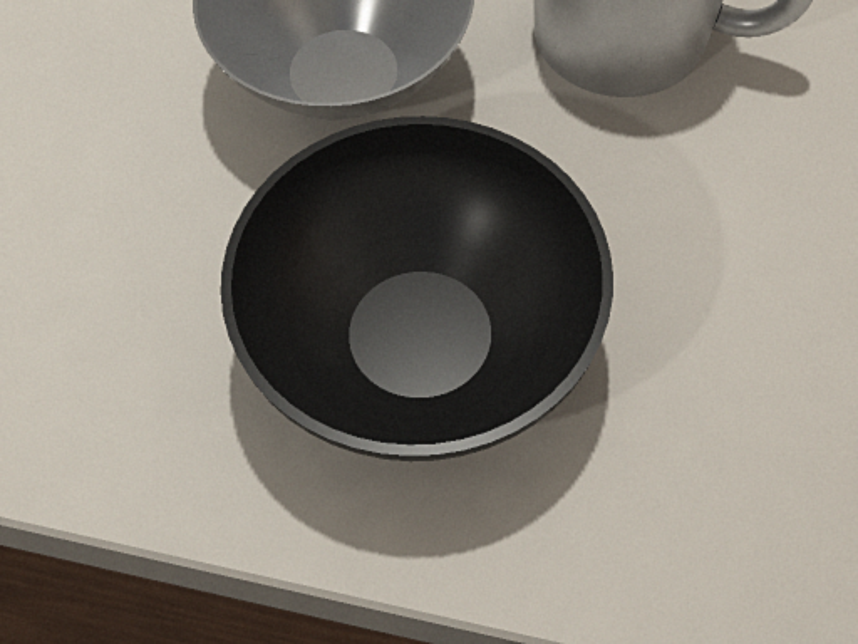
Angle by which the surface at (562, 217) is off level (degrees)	66°
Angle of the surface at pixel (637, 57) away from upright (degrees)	3°
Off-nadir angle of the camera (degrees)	28°
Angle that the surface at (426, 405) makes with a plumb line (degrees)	58°
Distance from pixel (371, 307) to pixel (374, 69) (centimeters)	10 centimeters
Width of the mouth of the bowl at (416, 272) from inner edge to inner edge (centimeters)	11 centimeters
